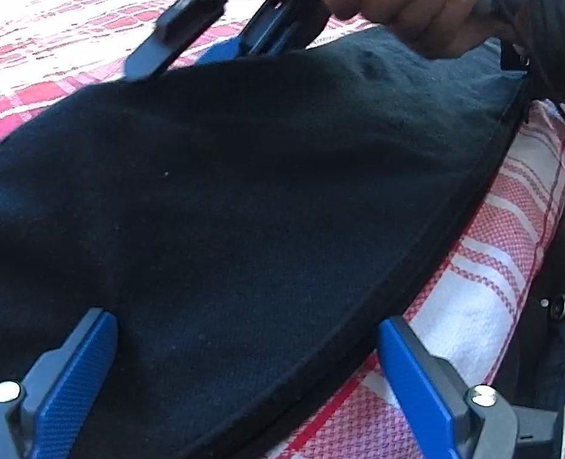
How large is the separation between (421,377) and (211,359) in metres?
0.06

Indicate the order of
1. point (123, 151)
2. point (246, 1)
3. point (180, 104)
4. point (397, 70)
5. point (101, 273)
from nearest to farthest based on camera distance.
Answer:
point (101, 273)
point (123, 151)
point (180, 104)
point (397, 70)
point (246, 1)

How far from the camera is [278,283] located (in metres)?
0.12

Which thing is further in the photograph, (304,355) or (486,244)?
(486,244)

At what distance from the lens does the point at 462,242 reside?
15.5 cm

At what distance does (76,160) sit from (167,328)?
0.08 meters

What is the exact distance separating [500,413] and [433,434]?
0.02 meters

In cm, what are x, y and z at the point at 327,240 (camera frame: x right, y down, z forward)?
(1.6, 0.4, 13.4)

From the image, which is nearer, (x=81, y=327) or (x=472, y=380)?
(x=81, y=327)

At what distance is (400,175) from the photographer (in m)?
0.16

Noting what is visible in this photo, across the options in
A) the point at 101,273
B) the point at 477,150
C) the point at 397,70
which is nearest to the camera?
the point at 101,273

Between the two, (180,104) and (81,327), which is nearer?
(81,327)

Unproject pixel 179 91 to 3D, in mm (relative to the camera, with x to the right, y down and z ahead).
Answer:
(-48, -66, 163)

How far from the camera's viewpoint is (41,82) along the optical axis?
0.681ft

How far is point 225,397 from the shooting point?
94 millimetres

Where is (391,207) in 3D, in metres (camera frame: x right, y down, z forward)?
(0.045, -0.009, 0.150)

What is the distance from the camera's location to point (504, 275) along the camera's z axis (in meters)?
0.15

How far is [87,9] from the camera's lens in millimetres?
372

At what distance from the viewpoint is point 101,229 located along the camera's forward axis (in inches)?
4.63

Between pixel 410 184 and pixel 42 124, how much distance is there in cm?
16.5

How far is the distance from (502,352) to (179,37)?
0.19m

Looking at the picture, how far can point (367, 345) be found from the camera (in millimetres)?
116

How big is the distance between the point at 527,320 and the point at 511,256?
0.03 meters
